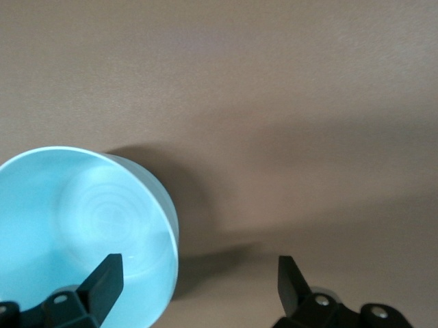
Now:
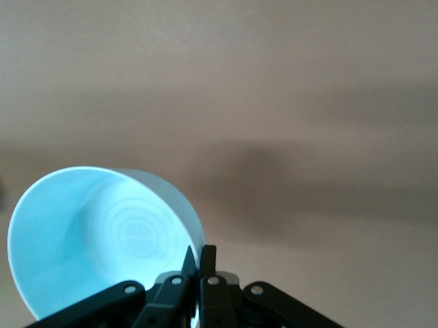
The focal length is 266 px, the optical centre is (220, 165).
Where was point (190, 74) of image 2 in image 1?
out of view
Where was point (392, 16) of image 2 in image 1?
[131, 10]
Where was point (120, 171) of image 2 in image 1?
moved
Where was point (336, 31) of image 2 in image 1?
[76, 39]
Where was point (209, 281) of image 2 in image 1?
on the gripper
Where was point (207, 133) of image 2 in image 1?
out of view
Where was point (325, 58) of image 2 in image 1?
[76, 74]
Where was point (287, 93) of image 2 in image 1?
[49, 128]
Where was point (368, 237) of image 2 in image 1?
[220, 303]
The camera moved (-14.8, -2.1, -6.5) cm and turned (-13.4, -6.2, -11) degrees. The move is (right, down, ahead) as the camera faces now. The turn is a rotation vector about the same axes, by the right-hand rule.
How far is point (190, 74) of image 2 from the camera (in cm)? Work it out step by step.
In image 1: out of view, so can't triangulate
Estimated depth ≈ 25.9 cm
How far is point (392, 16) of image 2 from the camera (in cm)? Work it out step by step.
In image 1: (131, 10)
Lens distortion: small
Without the rotation = (131, 10) rotated by (13.4, 6.2, 11) degrees = (190, -97)
Parallax in x = 190 - 392 = -202 px
Pixels from centre = 190 - 220 = -30 px
Depth = (focal length · move right - pixels from centre · move ahead) / parallax = (266 · (-14.8) - (-30) · (-6.5)) / (-202) = (-3936.8 - 195) / (-202) = -4131.8 / (-202) = 20.5 cm
